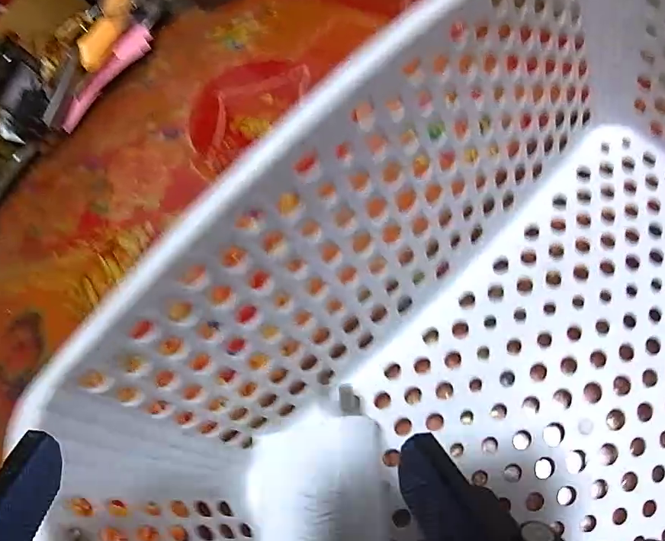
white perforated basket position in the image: (586, 193)
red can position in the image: not in view
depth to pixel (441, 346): 202 mm
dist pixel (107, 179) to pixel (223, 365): 298 mm
